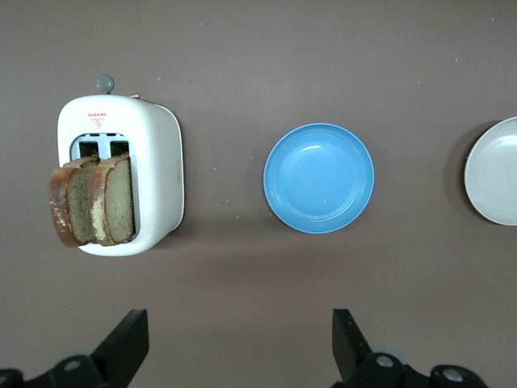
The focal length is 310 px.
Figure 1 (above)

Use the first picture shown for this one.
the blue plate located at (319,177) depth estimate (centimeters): 57.7
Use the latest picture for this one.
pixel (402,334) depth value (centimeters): 63.5
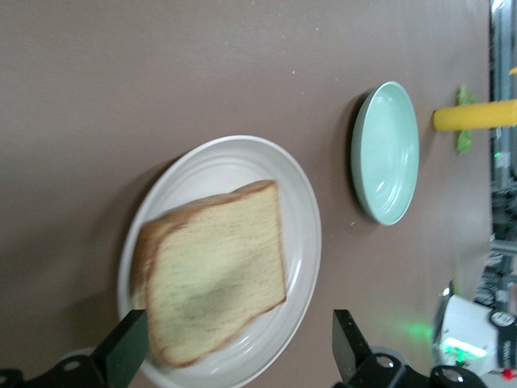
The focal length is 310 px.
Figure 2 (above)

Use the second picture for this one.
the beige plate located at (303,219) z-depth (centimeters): 31.7
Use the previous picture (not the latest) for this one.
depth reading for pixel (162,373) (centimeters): 64.9
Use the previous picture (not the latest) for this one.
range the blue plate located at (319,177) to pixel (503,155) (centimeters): 33.2
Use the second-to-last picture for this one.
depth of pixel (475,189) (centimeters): 57.1
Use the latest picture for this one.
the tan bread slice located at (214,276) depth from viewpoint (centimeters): 23.2
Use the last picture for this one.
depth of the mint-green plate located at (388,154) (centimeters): 48.5
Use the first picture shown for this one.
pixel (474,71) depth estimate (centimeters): 55.4
